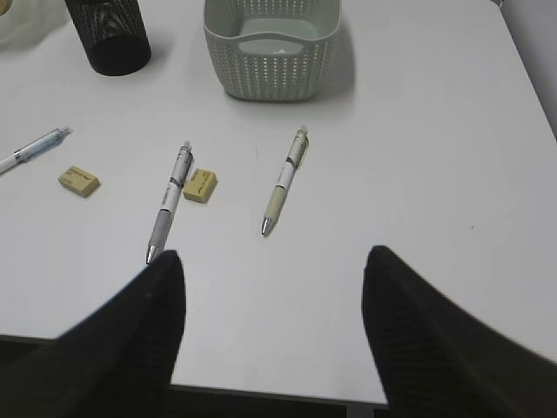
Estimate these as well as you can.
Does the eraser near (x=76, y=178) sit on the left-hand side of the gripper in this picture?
Yep.
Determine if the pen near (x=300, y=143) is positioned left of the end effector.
Nope.
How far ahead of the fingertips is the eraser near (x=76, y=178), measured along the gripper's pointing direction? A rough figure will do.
0.29 m.
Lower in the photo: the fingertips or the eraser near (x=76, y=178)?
The fingertips.
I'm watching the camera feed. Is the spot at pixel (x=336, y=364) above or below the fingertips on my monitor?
Below.
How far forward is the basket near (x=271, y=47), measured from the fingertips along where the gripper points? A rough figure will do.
0.39 m.
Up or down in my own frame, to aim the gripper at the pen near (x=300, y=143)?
Down.
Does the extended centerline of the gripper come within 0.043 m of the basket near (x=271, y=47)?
Yep.
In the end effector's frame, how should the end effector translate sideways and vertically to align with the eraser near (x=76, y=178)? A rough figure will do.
Left 0.19 m, down 0.09 m.
